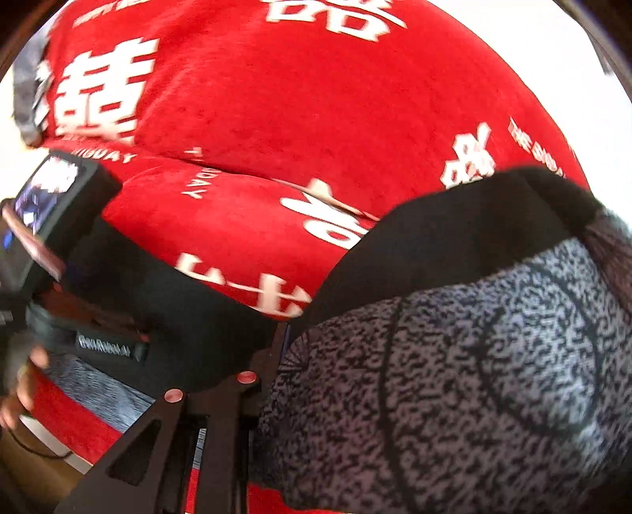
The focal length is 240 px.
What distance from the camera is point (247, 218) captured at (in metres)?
0.362

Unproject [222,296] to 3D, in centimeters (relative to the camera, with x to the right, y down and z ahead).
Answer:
(-8.9, 2.7, 23.6)

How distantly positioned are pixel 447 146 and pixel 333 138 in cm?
22.2

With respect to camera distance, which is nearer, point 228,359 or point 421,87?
point 228,359

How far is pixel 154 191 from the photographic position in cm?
33.6

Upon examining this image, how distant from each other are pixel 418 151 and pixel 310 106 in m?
0.205

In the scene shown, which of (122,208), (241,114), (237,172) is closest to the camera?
(122,208)

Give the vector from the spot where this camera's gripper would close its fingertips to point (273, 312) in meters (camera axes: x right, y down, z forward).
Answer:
(-0.043, 0.012, 0.139)

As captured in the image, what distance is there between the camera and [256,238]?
340mm

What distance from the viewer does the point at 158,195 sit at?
13.08 inches

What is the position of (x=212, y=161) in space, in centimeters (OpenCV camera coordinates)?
(-19.3, -21.2, 41.6)

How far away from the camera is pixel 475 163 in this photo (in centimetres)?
38.4

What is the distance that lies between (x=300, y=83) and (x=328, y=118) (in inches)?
3.04

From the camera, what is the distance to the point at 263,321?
235 millimetres

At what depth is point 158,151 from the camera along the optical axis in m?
0.394

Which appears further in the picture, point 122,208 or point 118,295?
point 122,208

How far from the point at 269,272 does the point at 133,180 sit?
13.18 inches

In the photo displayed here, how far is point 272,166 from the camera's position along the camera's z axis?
410 millimetres

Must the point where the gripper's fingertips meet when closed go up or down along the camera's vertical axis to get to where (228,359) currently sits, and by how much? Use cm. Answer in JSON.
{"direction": "down", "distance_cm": 4.6}

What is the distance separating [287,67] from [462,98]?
32.8cm

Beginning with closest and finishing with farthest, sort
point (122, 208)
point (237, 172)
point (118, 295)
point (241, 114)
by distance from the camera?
point (118, 295)
point (122, 208)
point (241, 114)
point (237, 172)

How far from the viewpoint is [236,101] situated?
327 millimetres

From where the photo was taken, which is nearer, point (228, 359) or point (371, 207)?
point (228, 359)

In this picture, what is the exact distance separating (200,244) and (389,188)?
13.31 inches

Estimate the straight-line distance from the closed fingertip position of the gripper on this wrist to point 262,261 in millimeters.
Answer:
202

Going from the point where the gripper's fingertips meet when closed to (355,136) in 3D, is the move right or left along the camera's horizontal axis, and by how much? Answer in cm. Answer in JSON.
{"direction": "right", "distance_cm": 7.4}

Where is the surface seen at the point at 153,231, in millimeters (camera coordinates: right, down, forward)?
(-214, -51, 279)
